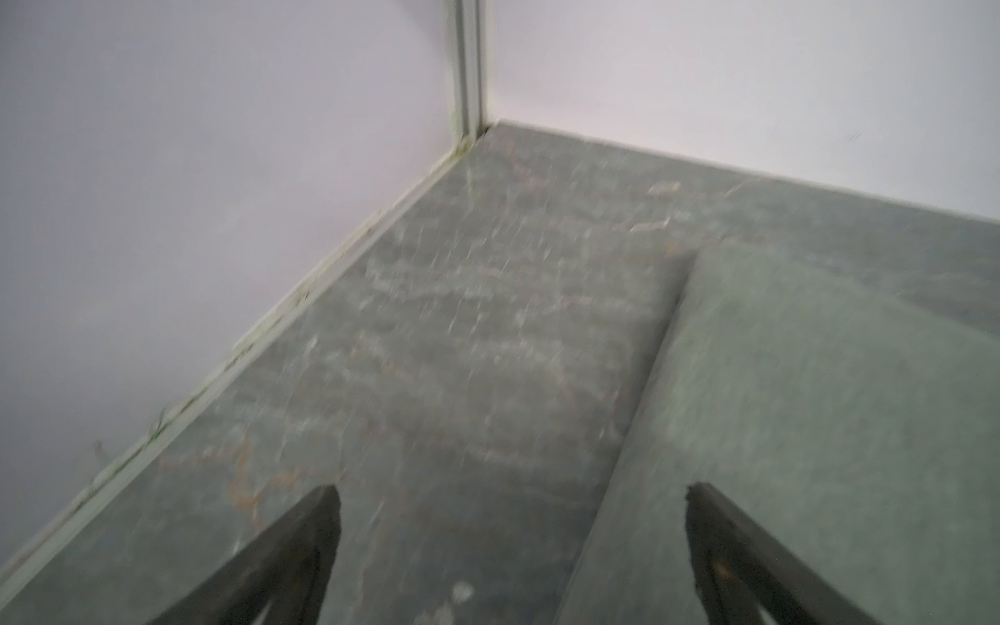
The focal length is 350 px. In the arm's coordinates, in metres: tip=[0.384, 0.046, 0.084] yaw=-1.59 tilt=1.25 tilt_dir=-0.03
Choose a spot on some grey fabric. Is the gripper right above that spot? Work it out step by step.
Grey fabric: at (821, 398)
Where the gripper would land: (500, 565)
Gap right in the picture ≈ 0.141 m
Gap up in the picture ≈ 0.051 m
Picture right, in the arm's axes = (cos(yaw), sin(yaw)) = (cos(-1.59), sin(-1.59)) = (-0.019, -1.000)
Picture up, in the arm's axes = (-sin(yaw), cos(yaw)) = (1.000, -0.019)
Move = gap right · picture right + gap up · picture up = 0.141 · (-0.019, -1.000) + 0.051 · (1.000, -0.019) = (0.048, -0.142) m
New position = tip + move = (0.384, 0.046) + (0.048, -0.142) = (0.432, -0.096) m
Distance to move = √(0.048² + (-0.142)²) = 0.150 m
Lined up (within 0.02 m)? 0.150 ≥ 0.02, so no
